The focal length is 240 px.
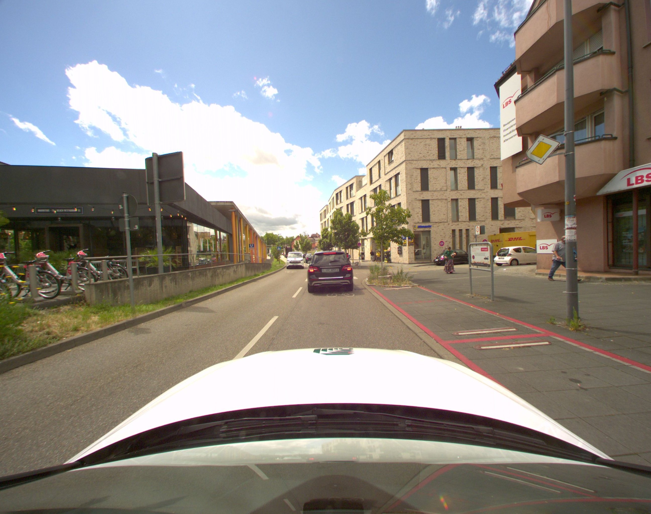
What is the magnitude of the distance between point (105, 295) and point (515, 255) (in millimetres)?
22233

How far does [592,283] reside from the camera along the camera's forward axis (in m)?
7.86

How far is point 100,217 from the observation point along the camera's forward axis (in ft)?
42.7

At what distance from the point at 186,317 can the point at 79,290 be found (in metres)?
2.93

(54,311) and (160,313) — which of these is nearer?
(54,311)

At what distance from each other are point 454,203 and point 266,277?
2211cm

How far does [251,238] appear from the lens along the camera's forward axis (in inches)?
1630

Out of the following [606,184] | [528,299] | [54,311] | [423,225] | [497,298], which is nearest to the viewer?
[54,311]

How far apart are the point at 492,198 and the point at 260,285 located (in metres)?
27.0

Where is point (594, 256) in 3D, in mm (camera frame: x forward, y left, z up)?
(9214, -9998, -36)

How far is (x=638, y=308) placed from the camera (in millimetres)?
5005

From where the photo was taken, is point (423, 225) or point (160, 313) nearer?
point (160, 313)

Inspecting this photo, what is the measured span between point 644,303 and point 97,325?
38.2 feet

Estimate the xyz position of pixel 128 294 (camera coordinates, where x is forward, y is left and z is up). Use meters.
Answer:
(7.01, 5.79, -1.09)

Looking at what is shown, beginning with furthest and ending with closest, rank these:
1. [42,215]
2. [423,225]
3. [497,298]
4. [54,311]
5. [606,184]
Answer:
[423,225] > [42,215] > [606,184] > [497,298] > [54,311]

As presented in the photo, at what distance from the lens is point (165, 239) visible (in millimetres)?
20588

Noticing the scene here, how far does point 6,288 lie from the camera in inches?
152

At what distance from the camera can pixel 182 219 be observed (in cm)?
1422

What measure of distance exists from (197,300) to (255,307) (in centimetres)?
239

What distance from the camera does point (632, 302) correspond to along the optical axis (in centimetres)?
546

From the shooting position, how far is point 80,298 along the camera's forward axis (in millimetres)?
5974

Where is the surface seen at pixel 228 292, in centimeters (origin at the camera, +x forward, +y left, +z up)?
(1027, 428, -154)

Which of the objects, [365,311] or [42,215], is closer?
[365,311]
